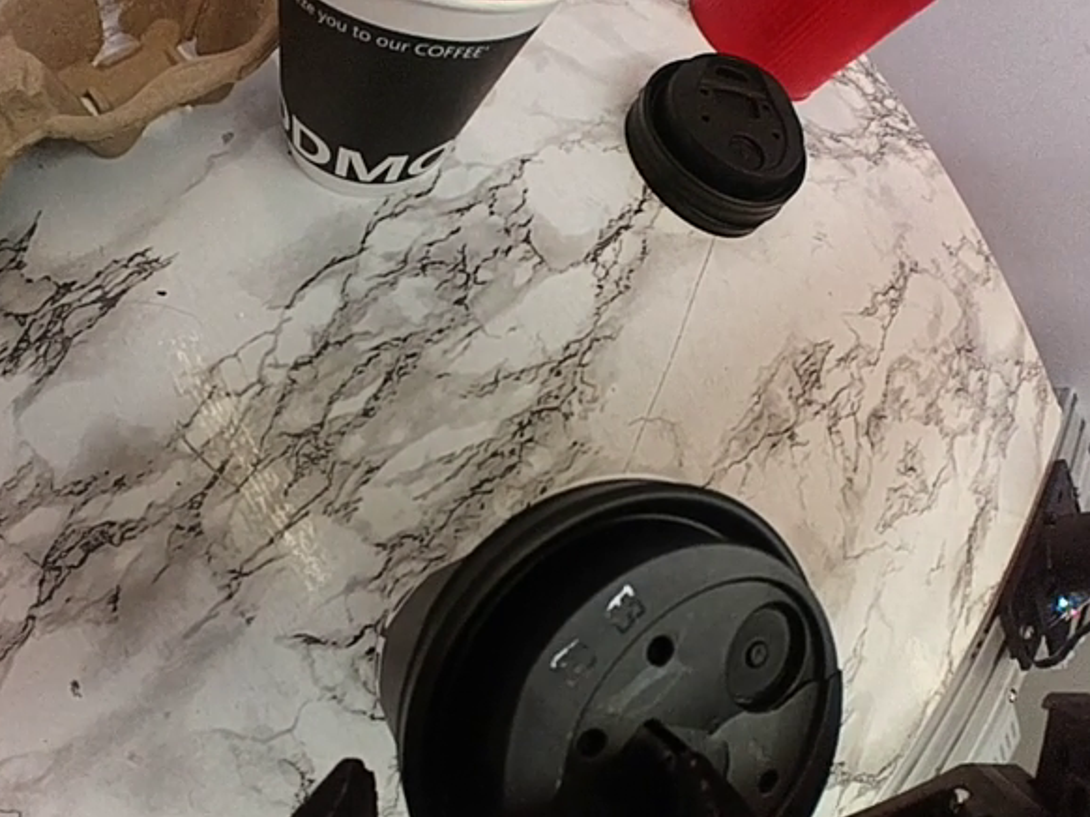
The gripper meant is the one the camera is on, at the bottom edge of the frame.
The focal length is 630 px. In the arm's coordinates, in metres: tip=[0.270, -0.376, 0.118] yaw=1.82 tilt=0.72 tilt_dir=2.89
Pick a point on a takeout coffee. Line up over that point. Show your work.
Takeout coffee: pixel (617, 692)
Going straight down, the gripper lands at: (520, 787)
Gap right in the picture ~ 0.009 m
Gap up in the picture ~ 0.017 m
Picture right, in the arm's axes = (cos(yaw), sin(yaw)) = (cos(1.82), sin(1.82)) = (-0.247, 0.969)
Picture up, in the arm's axes = (-sin(yaw), cos(yaw)) = (-0.969, -0.247)
Move = gap right * picture right + gap up * picture up = 0.009 * (-0.247, 0.969) + 0.017 * (-0.969, -0.247) = (-0.019, 0.005) m
Target = tip + move = (0.270, -0.376) + (-0.019, 0.005) = (0.251, -0.371) m
Distance to move = sqrt((-0.019)**2 + 0.005**2) = 0.01965 m
Lined up already (within 0.02 m)? 0.01965 < 0.02, so yes
